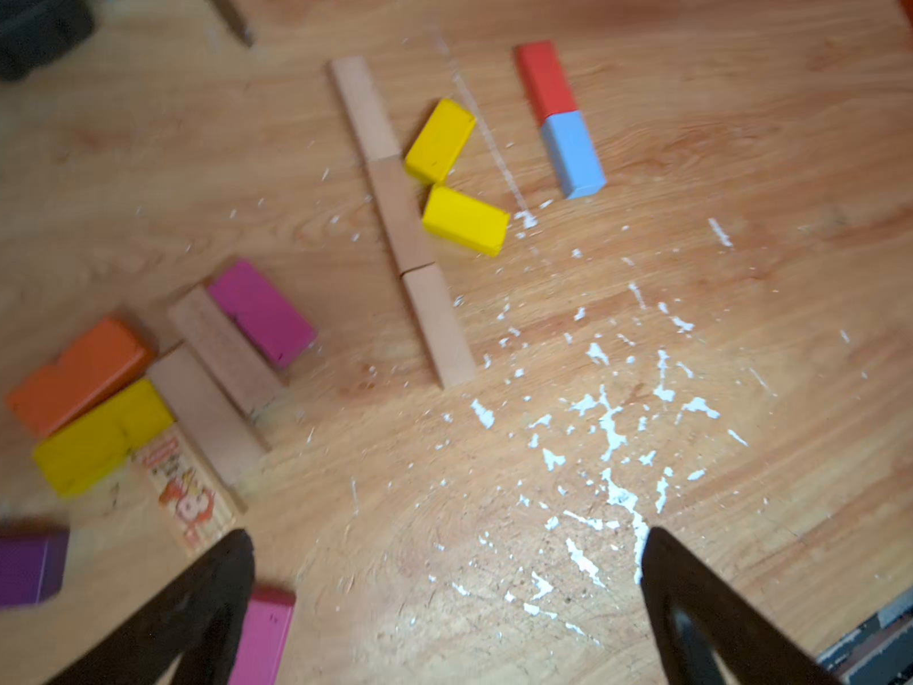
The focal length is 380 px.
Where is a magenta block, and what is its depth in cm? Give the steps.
Position in the image: (271, 322)
Edge pixels: (225, 273), (300, 353)
Span in pixels = √((300 − 225)² + (353 − 273)²) = 110 px
Physical span ≈ 6.3 cm
Depth = focal length × physical span / span in pixels = 380 × 6.3 / 110 = 21.8 cm
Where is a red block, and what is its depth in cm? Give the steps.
Position in the image: (537, 58)
Edge pixels: (530, 43), (557, 113)
Span in pixels = √((557 − 530)² + (113 − 43)²) = 75 px
Physical span ≈ 6.1 cm
Depth = focal length × physical span / span in pixels = 380 × 6.1 / 75 = 30.9 cm
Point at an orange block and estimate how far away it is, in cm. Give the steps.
Position in the image: (107, 358)
Edge pixels: (61, 354), (99, 402)
Span in pixels = √((99 − 61)² + (402 − 354)²) = 61 px
Physical span ≈ 3.1 cm
Depth = focal length × physical span / span in pixels = 380 × 3.1 / 61 = 19.3 cm
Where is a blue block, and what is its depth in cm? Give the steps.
Position in the image: (564, 132)
Edge pixels: (557, 113), (588, 195)
Span in pixels = √((588 − 557)² + (195 − 113)²) = 88 px
Physical span ≈ 6.5 cm
Depth = focal length × physical span / span in pixels = 380 × 6.5 / 88 = 28.1 cm
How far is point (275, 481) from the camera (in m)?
0.224
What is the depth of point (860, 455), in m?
0.311
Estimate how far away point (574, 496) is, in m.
0.258
